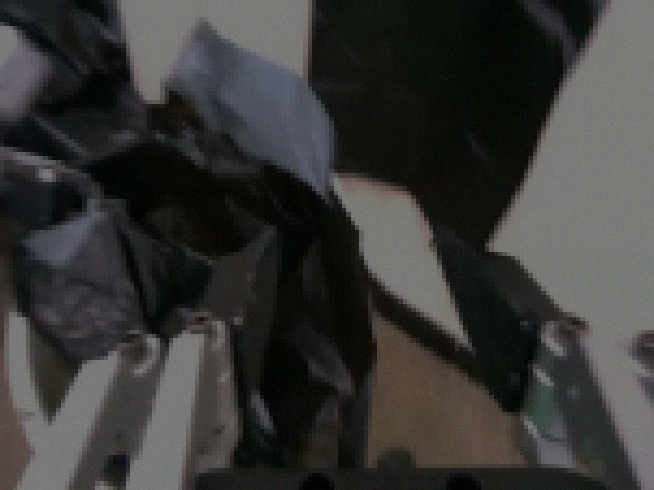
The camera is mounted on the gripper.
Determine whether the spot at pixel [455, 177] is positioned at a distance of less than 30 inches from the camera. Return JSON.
{"estimate": true}
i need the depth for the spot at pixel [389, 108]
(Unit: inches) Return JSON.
{"estimate_in": 17.1}
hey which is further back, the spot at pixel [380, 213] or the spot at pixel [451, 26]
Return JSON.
{"estimate": "spot at pixel [380, 213]"}
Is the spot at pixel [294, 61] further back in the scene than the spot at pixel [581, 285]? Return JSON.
{"estimate": true}
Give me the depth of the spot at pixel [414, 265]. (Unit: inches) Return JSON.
{"estimate_in": 22.0}
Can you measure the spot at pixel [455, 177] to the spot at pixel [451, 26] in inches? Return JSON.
{"estimate_in": 5.2}
